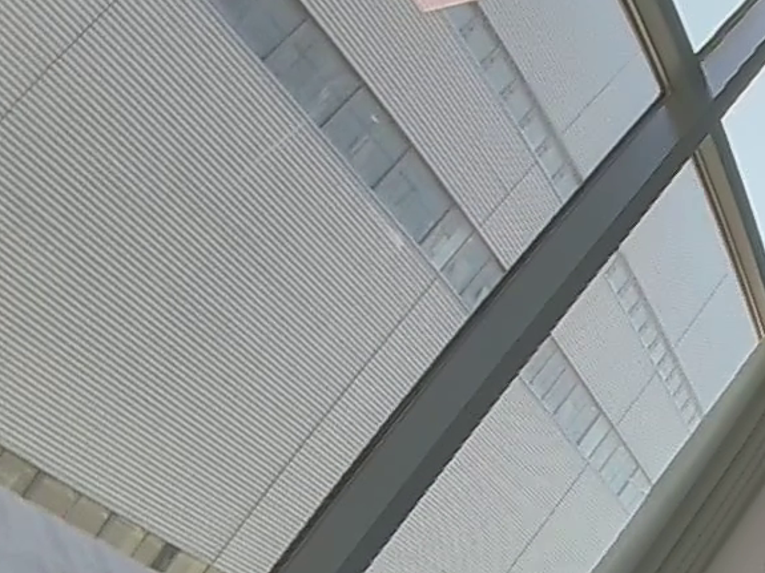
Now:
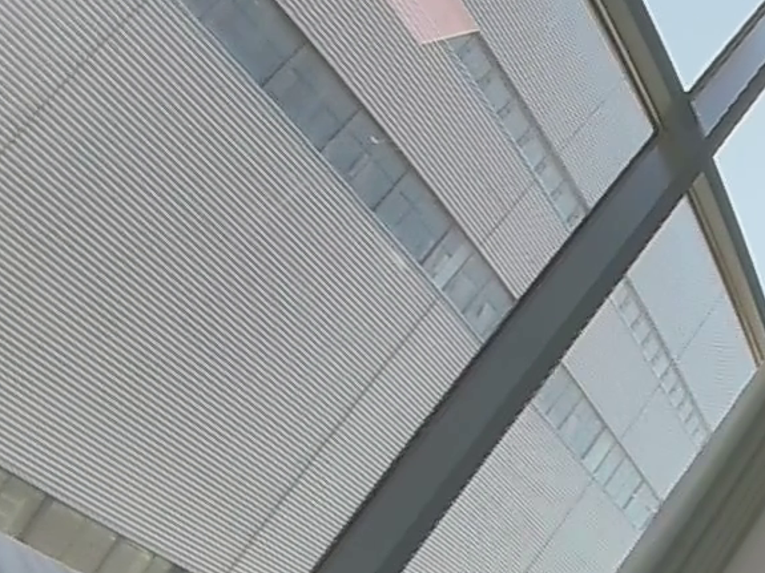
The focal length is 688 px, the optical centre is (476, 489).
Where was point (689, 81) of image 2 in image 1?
[699, 43]
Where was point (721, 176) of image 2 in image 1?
[729, 141]
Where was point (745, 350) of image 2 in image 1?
[748, 326]
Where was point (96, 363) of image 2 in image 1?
[82, 314]
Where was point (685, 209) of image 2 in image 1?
[690, 175]
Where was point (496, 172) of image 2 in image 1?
[496, 150]
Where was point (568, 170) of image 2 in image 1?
[569, 152]
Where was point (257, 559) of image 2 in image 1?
[247, 538]
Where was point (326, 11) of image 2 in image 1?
out of view
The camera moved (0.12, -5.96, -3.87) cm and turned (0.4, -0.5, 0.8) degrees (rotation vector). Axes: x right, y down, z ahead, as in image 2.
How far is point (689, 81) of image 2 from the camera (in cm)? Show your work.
Same point in image 1: (699, 43)
Lens distortion: too large to triangulate
Depth by eye ~ 168.8 cm
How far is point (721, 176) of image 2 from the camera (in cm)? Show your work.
Same point in image 1: (729, 141)
Lens distortion: too large to triangulate
Depth by eye ~ 183.2 cm
